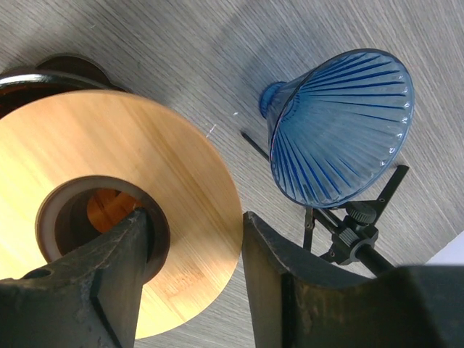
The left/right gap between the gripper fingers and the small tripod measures 4.9in to the right.
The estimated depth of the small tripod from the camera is 9.6in.
